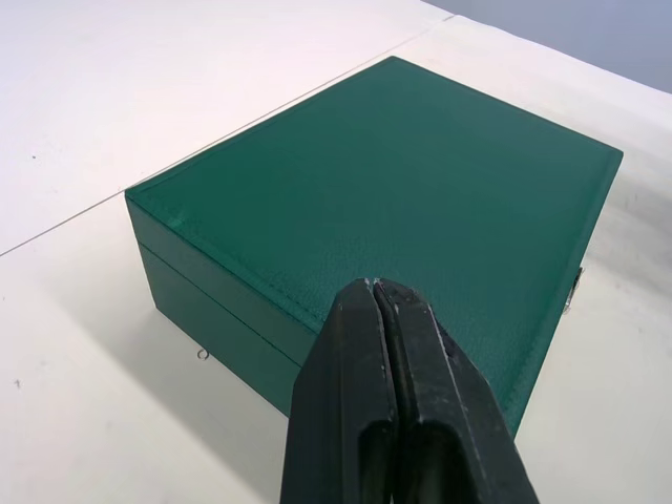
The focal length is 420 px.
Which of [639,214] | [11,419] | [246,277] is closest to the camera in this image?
[246,277]

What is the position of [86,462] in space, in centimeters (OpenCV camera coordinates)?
(-9.8, 8.4, 16.0)

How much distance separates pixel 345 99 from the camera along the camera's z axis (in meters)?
0.22

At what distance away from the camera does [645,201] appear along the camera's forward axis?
34.6 cm

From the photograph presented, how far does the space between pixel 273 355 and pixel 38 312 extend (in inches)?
5.25

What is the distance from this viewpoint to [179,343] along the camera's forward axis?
0.20 metres

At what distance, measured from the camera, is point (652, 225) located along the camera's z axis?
0.32 m

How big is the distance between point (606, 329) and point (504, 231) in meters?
0.14

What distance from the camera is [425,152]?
0.20m

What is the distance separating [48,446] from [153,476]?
4.4cm

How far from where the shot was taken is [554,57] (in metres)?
0.56

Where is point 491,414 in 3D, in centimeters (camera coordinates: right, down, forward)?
(2.3, 2.4, 6.0)

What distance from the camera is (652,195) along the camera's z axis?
35.2 cm

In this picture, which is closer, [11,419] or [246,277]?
[246,277]

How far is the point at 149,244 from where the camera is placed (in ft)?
0.56

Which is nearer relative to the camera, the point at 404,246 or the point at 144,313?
the point at 404,246

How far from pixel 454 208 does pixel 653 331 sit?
0.602 feet

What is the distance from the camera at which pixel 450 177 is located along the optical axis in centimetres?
18.9

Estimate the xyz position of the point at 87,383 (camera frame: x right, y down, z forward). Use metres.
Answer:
(-0.109, 0.059, 0.179)

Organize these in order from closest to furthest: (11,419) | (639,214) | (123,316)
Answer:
(11,419) < (123,316) < (639,214)

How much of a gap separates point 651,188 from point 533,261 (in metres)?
0.29

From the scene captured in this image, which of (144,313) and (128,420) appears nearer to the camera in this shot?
(128,420)

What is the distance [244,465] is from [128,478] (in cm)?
4.5
